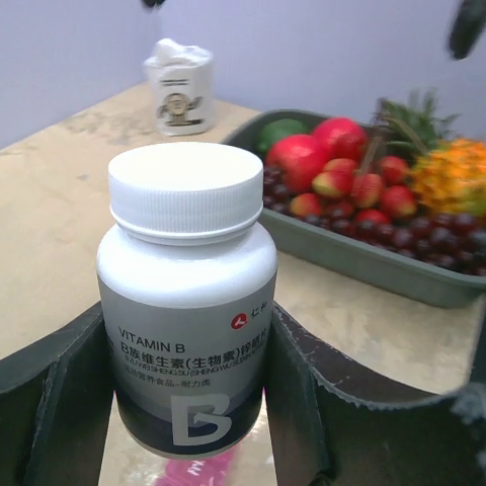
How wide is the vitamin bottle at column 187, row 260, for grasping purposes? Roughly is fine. About 2 in
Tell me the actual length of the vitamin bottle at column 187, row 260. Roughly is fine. About 4 in
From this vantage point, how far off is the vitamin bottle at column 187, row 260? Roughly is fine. About 4 in
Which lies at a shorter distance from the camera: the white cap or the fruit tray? The white cap
